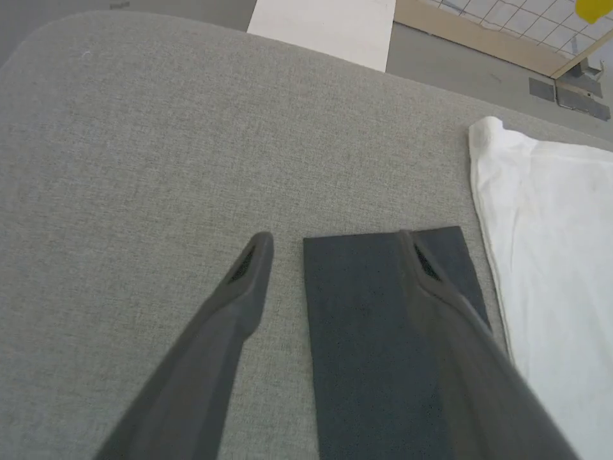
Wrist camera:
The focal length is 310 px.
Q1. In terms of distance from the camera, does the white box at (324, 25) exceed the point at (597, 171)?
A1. Yes.

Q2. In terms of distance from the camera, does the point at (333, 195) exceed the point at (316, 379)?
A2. Yes.

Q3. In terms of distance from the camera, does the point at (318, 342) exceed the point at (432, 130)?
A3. No.

